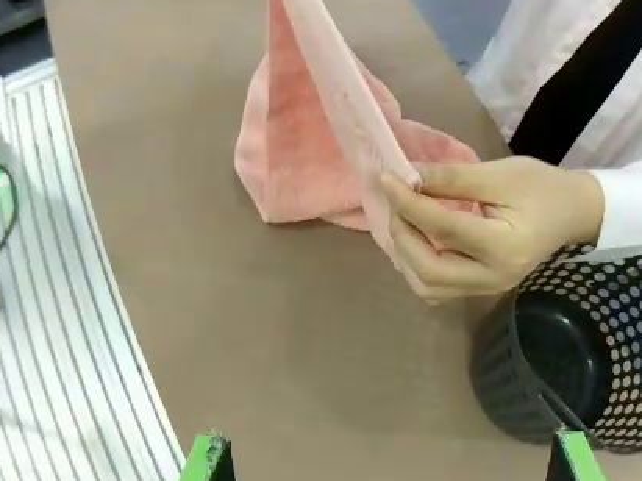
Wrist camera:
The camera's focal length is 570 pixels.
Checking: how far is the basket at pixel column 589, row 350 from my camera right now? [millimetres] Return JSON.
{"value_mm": 700}
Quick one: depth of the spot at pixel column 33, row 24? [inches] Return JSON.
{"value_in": 79.6}
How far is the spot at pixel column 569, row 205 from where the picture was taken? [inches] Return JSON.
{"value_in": 14.3}
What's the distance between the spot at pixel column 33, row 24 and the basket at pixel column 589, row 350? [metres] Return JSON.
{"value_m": 2.307}
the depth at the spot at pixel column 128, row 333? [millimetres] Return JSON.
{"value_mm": 796}
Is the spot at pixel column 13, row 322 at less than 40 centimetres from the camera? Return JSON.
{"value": false}
